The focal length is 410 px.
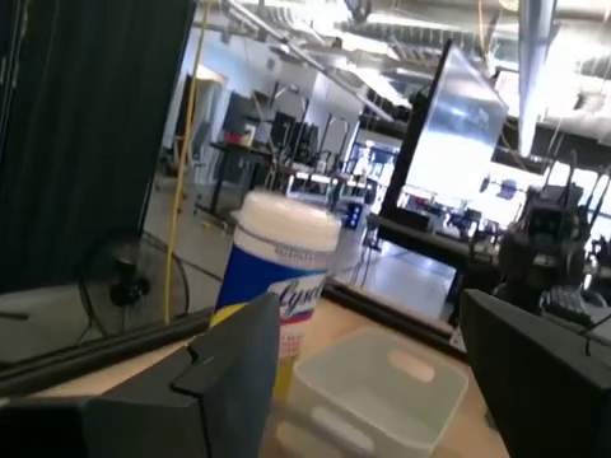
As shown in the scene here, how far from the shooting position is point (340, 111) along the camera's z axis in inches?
226.71

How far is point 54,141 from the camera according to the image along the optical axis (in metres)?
2.05

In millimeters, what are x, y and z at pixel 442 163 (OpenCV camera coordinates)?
(445, -212, 1315)

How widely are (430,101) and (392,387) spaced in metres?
0.90

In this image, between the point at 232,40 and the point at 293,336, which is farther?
the point at 232,40

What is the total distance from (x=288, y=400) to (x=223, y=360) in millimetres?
331

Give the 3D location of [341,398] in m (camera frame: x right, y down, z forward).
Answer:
(0.044, 0.202, 0.485)

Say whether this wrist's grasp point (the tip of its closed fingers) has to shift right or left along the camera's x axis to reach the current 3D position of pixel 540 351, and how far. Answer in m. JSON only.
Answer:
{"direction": "right", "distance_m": 0.025}

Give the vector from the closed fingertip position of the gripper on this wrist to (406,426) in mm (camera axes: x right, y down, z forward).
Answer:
(100, 208, 356)

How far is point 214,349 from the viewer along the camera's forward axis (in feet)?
0.24

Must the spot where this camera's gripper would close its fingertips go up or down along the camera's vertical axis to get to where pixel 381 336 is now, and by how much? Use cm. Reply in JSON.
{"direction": "down", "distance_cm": 11.6}

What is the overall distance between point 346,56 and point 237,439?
19.595ft

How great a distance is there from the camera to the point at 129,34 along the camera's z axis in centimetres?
219.4

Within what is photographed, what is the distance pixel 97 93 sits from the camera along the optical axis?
215.2 centimetres

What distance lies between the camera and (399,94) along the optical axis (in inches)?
218.48

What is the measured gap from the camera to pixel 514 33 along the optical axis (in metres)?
3.81

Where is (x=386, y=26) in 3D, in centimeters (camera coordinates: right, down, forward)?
(90.9, -227.2, 457.0)

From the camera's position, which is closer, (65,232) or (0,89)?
(0,89)

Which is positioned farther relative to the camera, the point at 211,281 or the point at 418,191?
the point at 211,281

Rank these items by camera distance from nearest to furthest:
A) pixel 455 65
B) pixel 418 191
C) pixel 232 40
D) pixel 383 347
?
1. pixel 383 347
2. pixel 455 65
3. pixel 418 191
4. pixel 232 40

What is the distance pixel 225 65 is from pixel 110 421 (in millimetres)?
5874

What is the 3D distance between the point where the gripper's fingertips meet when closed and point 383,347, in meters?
0.43

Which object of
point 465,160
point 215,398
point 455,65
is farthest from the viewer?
point 465,160

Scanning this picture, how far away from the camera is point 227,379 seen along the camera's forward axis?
0.07m

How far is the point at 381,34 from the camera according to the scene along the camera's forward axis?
181.72 inches

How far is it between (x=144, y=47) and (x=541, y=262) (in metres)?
2.37

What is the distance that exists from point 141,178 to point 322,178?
3158 mm
